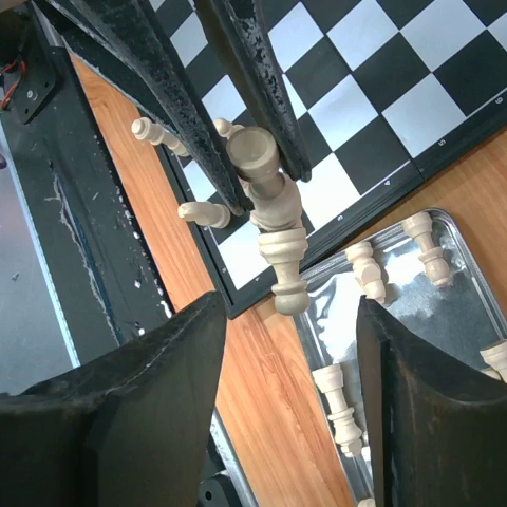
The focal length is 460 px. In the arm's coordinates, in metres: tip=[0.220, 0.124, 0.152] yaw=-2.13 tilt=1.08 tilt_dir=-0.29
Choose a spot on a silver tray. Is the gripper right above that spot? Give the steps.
Silver tray: at (452, 316)
Going straight down, the gripper lands at: (289, 305)
Gap right in the picture ≈ 0.029 m
Gap up in the picture ≈ -0.004 m
Picture right, in the arm's axes = (cos(yaw), sin(yaw)) = (cos(-2.13), sin(-2.13)) = (-0.531, -0.848)
Picture up, in the arm's axes = (-sin(yaw), cos(yaw)) = (0.848, -0.531)
Move = gap right * picture right + gap up * picture up = 0.029 * (-0.531, -0.848) + (-0.004) * (0.848, -0.531) = (-0.019, -0.022) m
New position = tip + move = (0.220, 0.124) + (-0.019, -0.022) = (0.201, 0.102) m
Distance to move = sqrt((-0.019)^2 + (-0.022)^2) = 0.029 m
Lined up (within 0.02 m)? 0.029 >= 0.02, so no
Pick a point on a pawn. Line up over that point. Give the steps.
Pawn: at (418, 222)
Going straight down, the gripper lands at: (289, 305)
Gap right in the picture ≈ 0.015 m
Gap up in the picture ≈ 0.048 m
Picture right, in the arm's axes = (cos(yaw), sin(yaw)) = (cos(-2.13), sin(-2.13)) = (-0.531, -0.848)
Picture up, in the arm's axes = (-sin(yaw), cos(yaw)) = (0.848, -0.531)
Move = gap right * picture right + gap up * picture up = 0.015 * (-0.531, -0.848) + 0.048 * (0.848, -0.531) = (0.033, -0.038) m
New position = tip + move = (0.220, 0.124) + (0.033, -0.038) = (0.253, 0.086) m
Distance to move = sqrt(0.033^2 + (-0.038)^2) = 0.050 m
Lined up before the move (within 0.02 m)? 0.050 >= 0.02, so no
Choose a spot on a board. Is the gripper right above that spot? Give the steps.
Board: at (412, 74)
Going straight down, the gripper lands at: (289, 305)
Gap right in the picture ≈ 0.017 m
Gap up in the picture ≈ 0.135 m
Picture right, in the arm's axes = (cos(yaw), sin(yaw)) = (cos(-2.13), sin(-2.13)) = (-0.531, -0.848)
Picture up, in the arm's axes = (-sin(yaw), cos(yaw)) = (0.848, -0.531)
Move = gap right * picture right + gap up * picture up = 0.017 * (-0.531, -0.848) + 0.135 * (0.848, -0.531) = (0.105, -0.086) m
New position = tip + move = (0.220, 0.124) + (0.105, -0.086) = (0.325, 0.038) m
Distance to move = sqrt(0.105^2 + (-0.086)^2) = 0.136 m
Lined up (within 0.02 m)? 0.136 >= 0.02, so no
